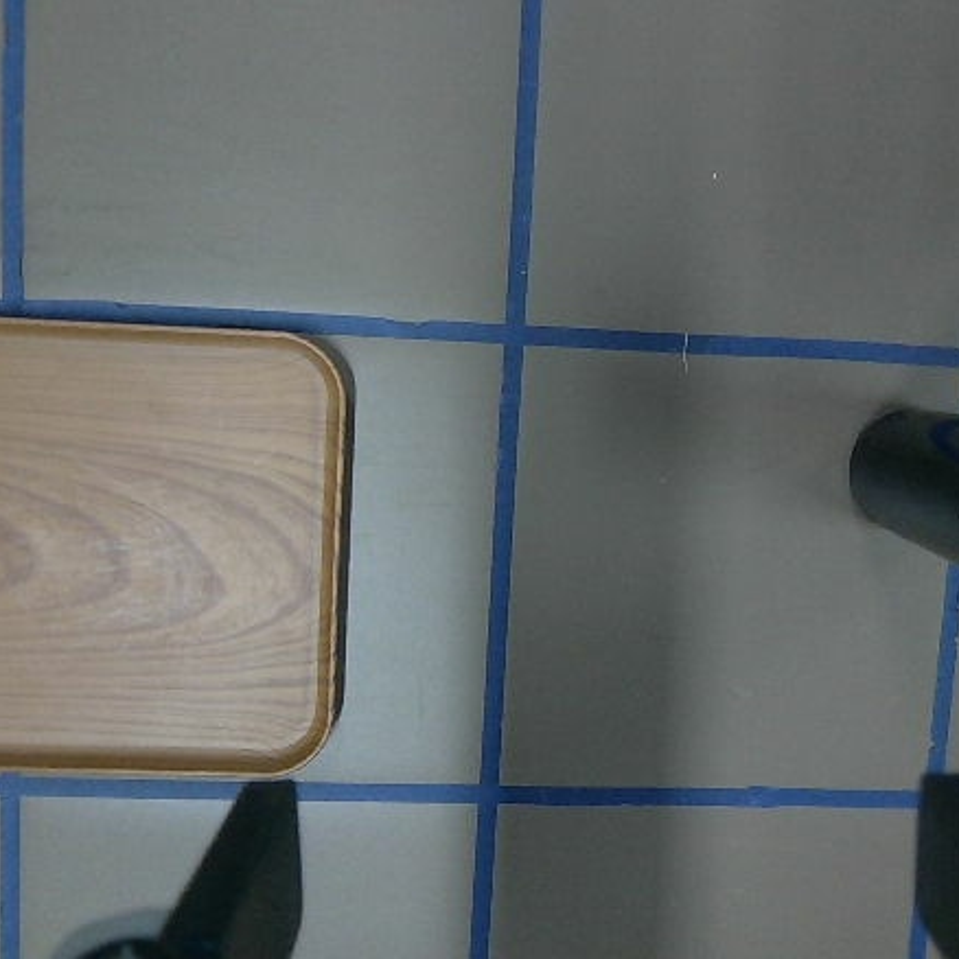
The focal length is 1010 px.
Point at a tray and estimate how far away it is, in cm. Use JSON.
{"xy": [82, 520], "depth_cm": 50.1}
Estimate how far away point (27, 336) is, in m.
0.490
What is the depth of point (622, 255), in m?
0.509
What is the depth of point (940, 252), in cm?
52.1
